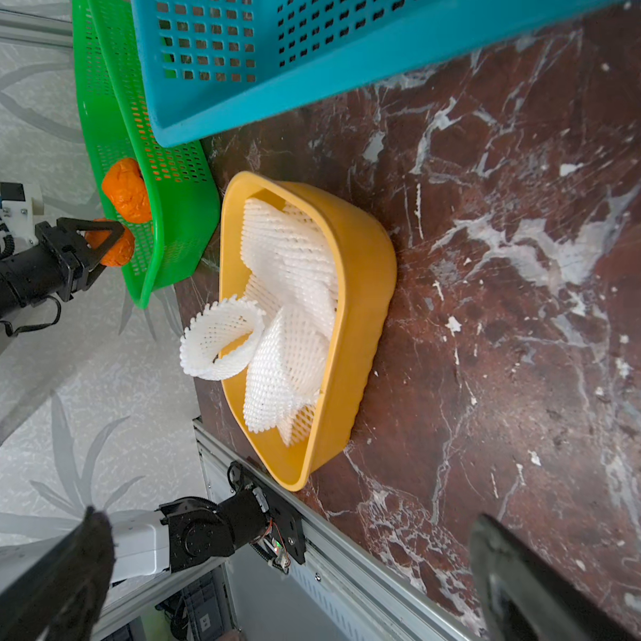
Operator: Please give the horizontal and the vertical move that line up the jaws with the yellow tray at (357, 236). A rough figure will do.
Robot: 4 cm right, 3 cm up
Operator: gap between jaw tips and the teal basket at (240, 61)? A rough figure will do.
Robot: 34 cm
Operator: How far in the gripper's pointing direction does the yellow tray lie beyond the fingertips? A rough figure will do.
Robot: 16 cm
